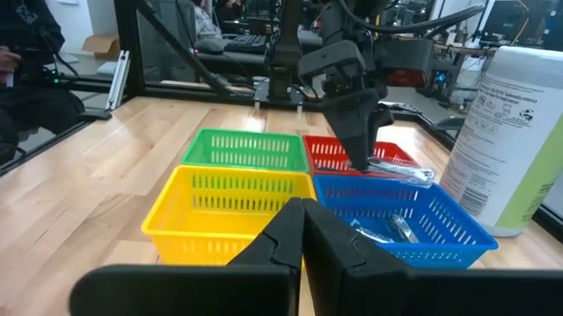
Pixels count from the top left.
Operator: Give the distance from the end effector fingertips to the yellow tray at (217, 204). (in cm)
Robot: 24.7 cm
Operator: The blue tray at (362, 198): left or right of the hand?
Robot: right
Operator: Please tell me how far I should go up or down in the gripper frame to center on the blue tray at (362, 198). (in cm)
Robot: down by 10.9 cm
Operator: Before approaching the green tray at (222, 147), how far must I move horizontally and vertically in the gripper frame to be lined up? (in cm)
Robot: left by 9.8 cm, down by 7.9 cm
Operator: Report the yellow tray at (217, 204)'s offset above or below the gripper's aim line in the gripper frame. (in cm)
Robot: down by 11.4 cm
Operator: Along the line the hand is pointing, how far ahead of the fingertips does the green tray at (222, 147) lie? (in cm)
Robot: 31.5 cm
